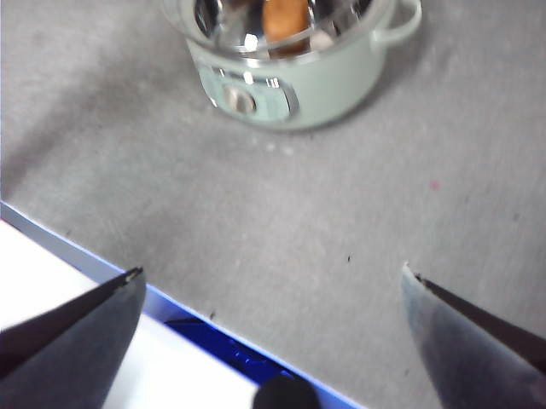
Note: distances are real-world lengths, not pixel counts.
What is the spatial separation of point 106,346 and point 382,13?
15.55 inches

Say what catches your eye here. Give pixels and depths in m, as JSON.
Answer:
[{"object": "potato", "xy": [286, 21], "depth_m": 0.444}]

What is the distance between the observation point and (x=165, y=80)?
0.558 metres

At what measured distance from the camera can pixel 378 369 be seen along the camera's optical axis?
1.242ft

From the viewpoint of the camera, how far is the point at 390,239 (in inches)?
16.83

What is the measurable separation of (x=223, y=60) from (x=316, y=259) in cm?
23.3

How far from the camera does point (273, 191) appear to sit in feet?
1.540

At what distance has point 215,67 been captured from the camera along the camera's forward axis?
1.323ft

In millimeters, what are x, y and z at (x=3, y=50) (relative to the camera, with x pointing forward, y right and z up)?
(625, -450, 249)

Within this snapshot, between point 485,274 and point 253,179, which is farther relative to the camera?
point 253,179

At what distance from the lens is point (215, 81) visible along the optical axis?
42.1cm

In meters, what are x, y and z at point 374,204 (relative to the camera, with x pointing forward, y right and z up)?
(0.446, 0.110, -0.002)

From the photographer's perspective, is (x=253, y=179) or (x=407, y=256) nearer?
(x=407, y=256)

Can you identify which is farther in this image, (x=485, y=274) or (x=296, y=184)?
(x=296, y=184)

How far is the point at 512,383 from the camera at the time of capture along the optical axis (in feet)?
0.271

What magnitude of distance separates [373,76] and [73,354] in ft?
1.448

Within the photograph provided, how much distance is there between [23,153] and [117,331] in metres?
0.539

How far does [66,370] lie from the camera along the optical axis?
8.7cm
